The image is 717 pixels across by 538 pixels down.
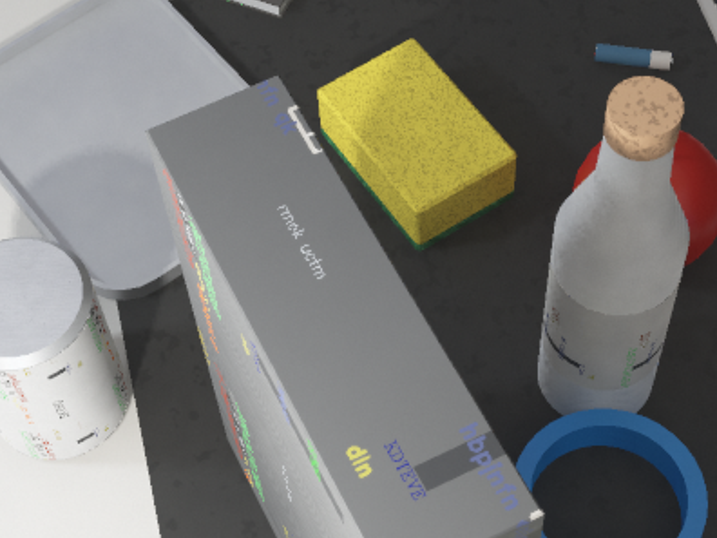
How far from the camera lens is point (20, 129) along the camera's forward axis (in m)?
0.923

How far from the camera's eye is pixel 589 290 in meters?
0.702

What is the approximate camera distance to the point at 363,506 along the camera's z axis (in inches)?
19.71

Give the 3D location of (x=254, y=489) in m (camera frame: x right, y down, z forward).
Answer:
(-0.053, 0.112, 0.790)

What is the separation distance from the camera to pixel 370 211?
88.6 centimetres

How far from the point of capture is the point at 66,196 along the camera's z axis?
89.7 cm

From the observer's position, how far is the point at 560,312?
0.738m

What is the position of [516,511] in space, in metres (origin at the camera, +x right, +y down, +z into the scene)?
(0.050, 0.077, 0.498)

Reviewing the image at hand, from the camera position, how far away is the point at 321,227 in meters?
0.557

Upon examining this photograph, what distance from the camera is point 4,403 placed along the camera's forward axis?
2.483ft
